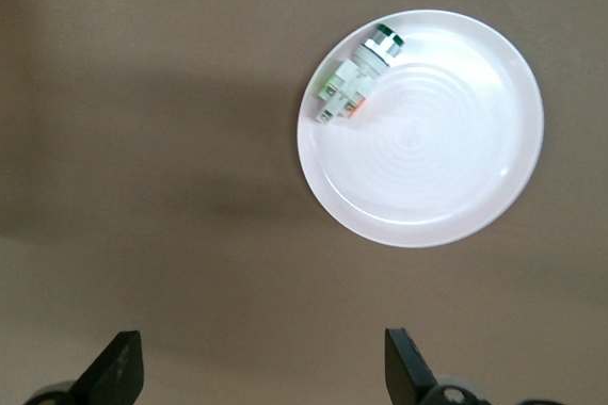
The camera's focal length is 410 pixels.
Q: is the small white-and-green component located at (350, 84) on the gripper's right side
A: yes
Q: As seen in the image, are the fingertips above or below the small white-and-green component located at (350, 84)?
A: below
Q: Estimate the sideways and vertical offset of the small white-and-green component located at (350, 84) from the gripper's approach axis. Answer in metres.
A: right by 0.055, up by 0.117
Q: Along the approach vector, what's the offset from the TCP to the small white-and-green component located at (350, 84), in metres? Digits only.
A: 0.148
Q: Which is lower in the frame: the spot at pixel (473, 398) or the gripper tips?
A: the spot at pixel (473, 398)
